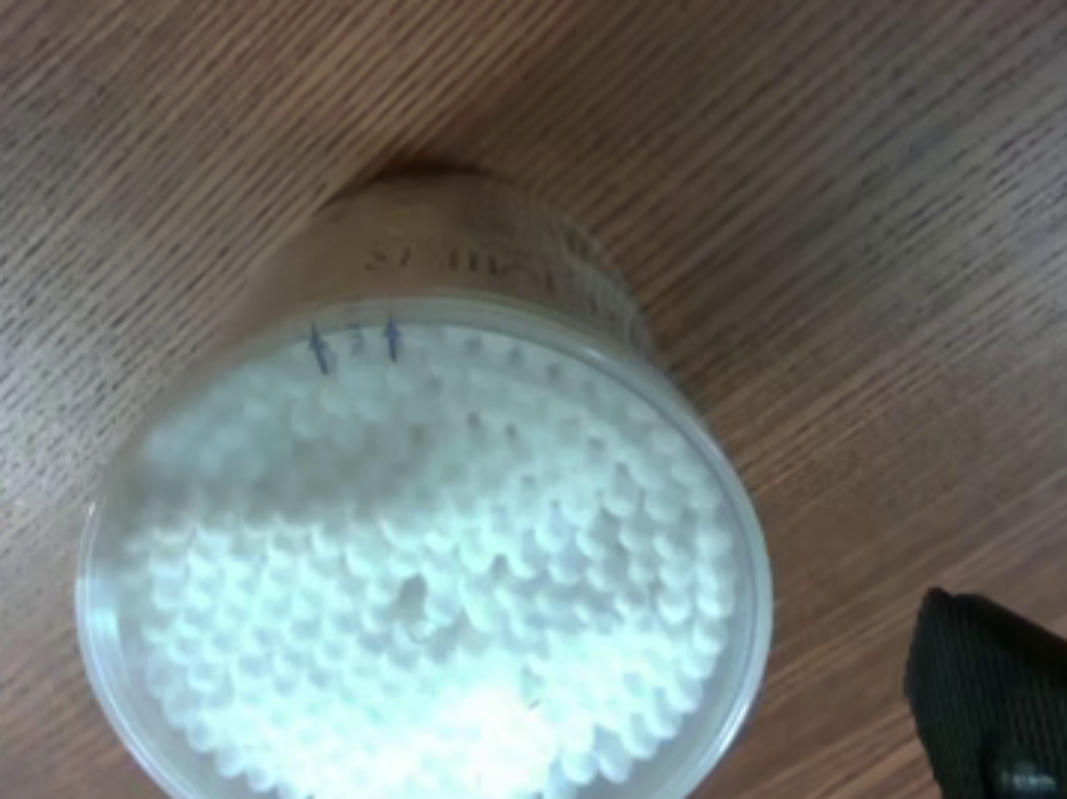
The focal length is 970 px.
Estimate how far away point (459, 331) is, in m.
0.103
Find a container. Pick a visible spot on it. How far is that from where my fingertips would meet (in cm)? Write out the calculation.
Where the fingertips would meet: pixel (470, 633), depth ≈ 9.5 cm
Container: pixel (426, 568), depth ≈ 11.4 cm
Ahead = object depth - fingertip depth = 11.4 - 9.5 = 1.9 cm
Right of the fingertips ≈ -0.5 cm
Down from the fingertips ≈ -0.1 cm
Total distance = sqrt(ahead^2 + right^2 + down^2) = sqrt(1.9^2 + (-0.5)^2 + (-0.1)^2) = 2.0 cm
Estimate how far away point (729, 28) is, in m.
0.170
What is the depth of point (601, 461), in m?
0.108
